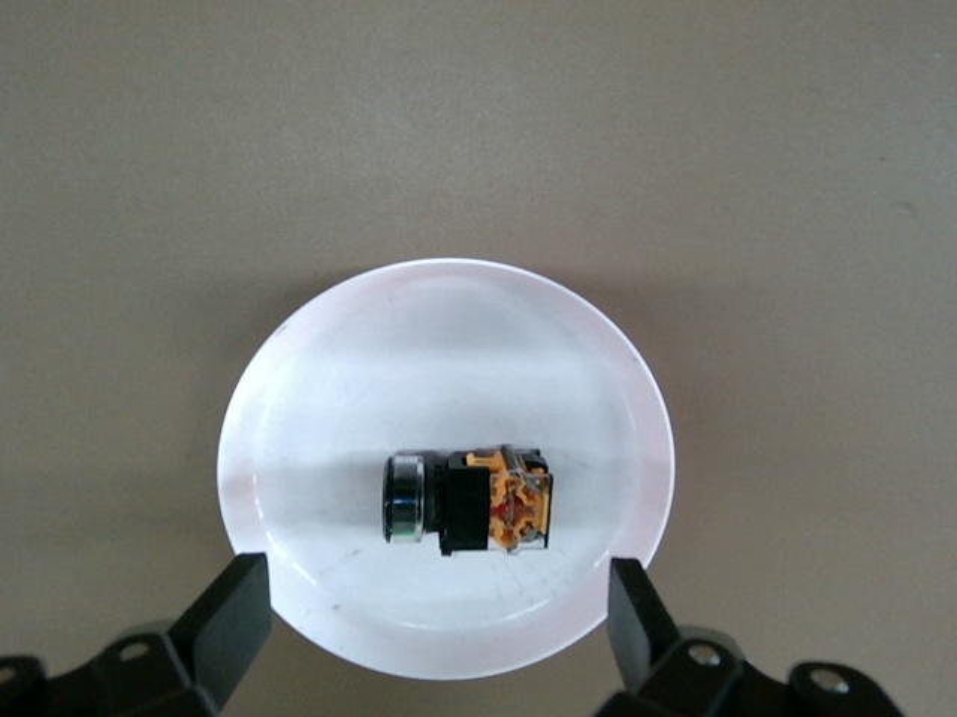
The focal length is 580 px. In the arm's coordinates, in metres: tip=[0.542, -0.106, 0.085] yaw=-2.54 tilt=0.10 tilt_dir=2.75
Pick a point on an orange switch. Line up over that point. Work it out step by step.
Orange switch: at (470, 499)
Where the gripper would land: (443, 480)
Offset right in the picture ≈ 0.010 m
Offset up in the picture ≈ -0.007 m
Picture right, in the arm's axes = (cos(yaw), sin(yaw)) = (cos(-2.54), sin(-2.54)) = (-0.824, -0.566)
Picture up, in the arm's axes = (-sin(yaw), cos(yaw)) = (0.566, -0.824)
Move = offset right × picture right + offset up × picture up = 0.010 × (-0.824, -0.566) + (-0.007) × (0.566, -0.824) = (-0.012, 0.000) m
New position = tip + move = (0.542, -0.106) + (-0.012, 0.000) = (0.530, -0.106) m
Distance to move = √((-0.012)² + 0.000²) = 0.012 m
Lined up to begin with (within 0.02 m)? 0.012 < 0.02, so yes
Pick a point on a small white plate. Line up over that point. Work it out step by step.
Small white plate: at (299, 375)
Where the gripper would land: (443, 480)
Offset right in the picture ≈ -0.058 m
Offset up in the picture ≈ 0.039 m
Picture right, in the arm's axes = (cos(yaw), sin(yaw)) = (cos(-2.54), sin(-2.54)) = (-0.824, -0.566)
Picture up, in the arm's axes = (-sin(yaw), cos(yaw)) = (0.566, -0.824)
Move = offset right × picture right + offset up × picture up = -0.058 × (-0.824, -0.566) + 0.039 × (0.566, -0.824) = (0.070, 0.001) m
New position = tip + move = (0.542, -0.106) + (0.070, 0.001) = (0.612, -0.105) m
Distance to move = √(0.070² + 0.001²) = 0.070 m
Lined up to begin with (within 0.02 m)? 0.070 ≥ 0.02, so no
